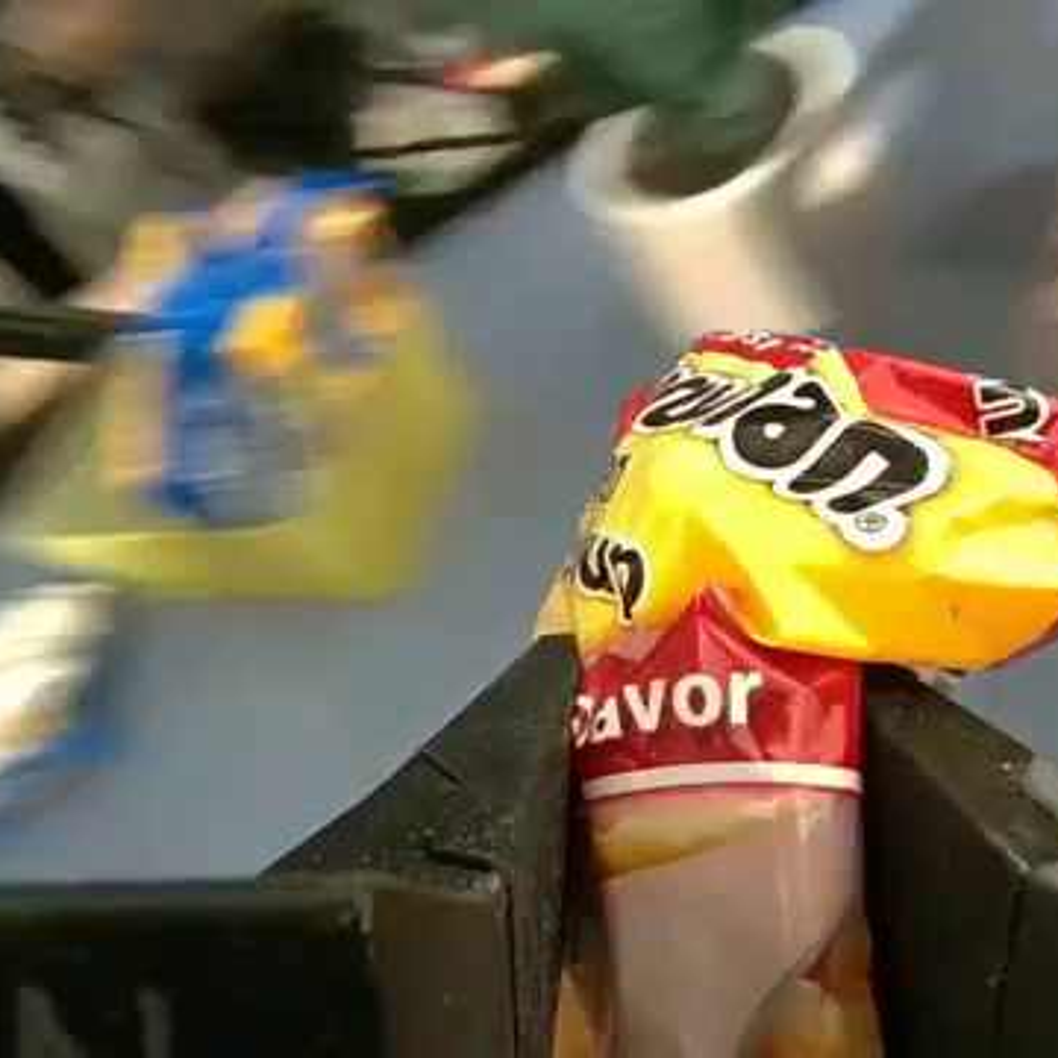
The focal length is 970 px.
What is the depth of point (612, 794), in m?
0.09
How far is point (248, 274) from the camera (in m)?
0.34
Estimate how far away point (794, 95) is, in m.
0.33
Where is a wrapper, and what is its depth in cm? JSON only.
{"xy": [856, 509], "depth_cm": 8.8}
